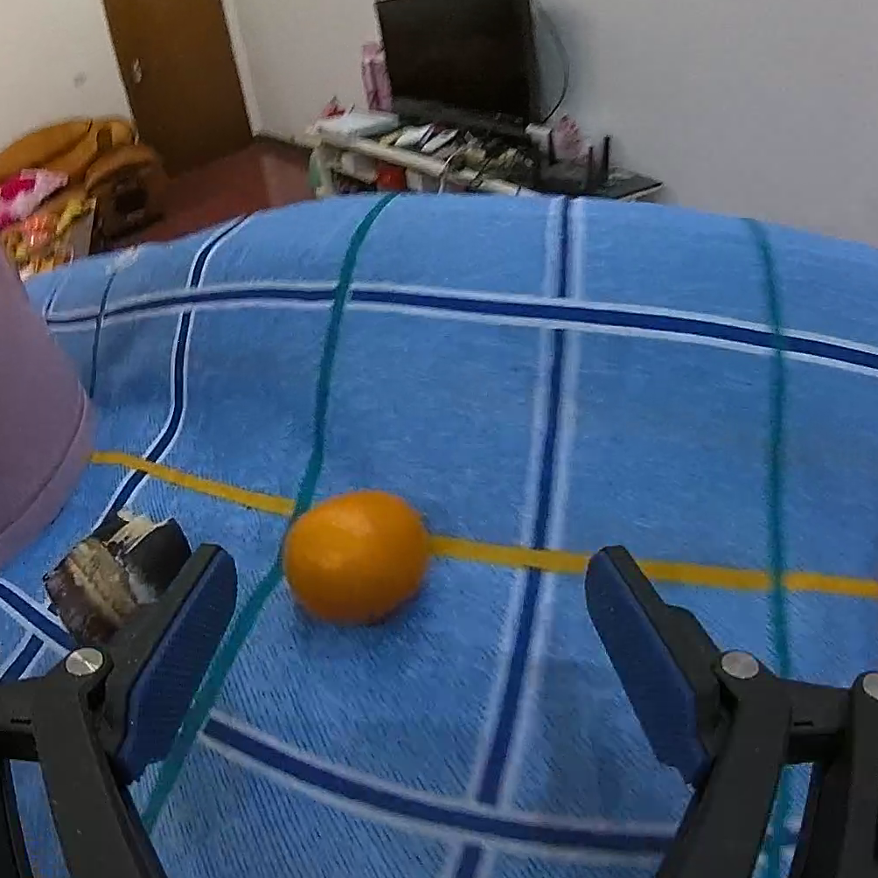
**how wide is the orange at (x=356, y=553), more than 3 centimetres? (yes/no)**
Yes

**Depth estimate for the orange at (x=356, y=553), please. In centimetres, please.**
13.4 centimetres

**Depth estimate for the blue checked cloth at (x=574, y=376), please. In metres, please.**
0.166 metres

